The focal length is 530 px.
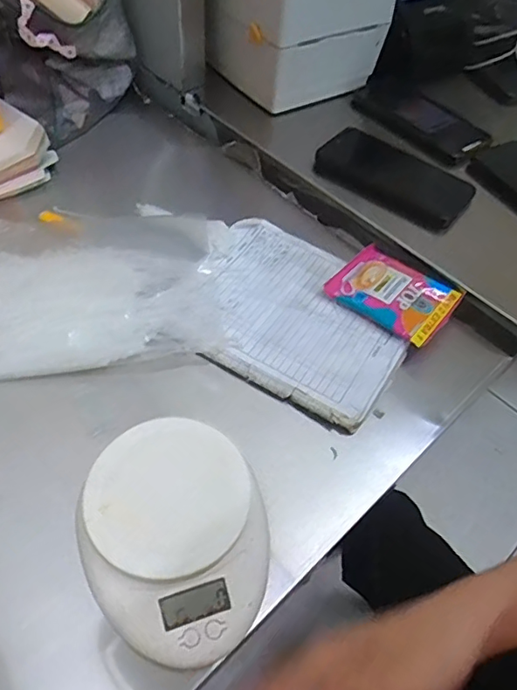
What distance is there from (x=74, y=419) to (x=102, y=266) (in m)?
0.141

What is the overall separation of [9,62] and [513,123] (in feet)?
2.148

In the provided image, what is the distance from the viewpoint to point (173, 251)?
1.692 ft

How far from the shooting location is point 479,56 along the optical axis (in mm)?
731

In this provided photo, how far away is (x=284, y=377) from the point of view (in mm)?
437

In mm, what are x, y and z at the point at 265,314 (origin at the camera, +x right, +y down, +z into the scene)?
(7, -27, 477)

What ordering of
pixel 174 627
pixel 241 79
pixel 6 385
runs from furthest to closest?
pixel 241 79, pixel 6 385, pixel 174 627

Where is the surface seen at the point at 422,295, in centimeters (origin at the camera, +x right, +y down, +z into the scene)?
(15.2, -4.6, 49.3)

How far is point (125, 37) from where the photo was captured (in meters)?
0.641

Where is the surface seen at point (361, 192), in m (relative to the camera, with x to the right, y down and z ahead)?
(0.113, -0.168, 0.587)

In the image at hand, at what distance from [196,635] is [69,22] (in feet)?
1.881

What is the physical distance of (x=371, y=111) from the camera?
2.224 feet

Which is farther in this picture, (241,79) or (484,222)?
(241,79)

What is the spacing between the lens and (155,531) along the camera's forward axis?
1.096 ft

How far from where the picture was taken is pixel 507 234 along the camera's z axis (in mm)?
573

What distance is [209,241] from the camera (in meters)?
0.512

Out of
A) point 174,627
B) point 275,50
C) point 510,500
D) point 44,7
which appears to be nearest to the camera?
point 174,627

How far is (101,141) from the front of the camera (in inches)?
31.73

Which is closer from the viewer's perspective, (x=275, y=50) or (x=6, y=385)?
(x=6, y=385)

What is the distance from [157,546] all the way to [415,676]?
161 millimetres

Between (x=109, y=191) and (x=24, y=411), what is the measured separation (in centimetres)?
54.4

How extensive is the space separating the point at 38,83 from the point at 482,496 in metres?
1.252
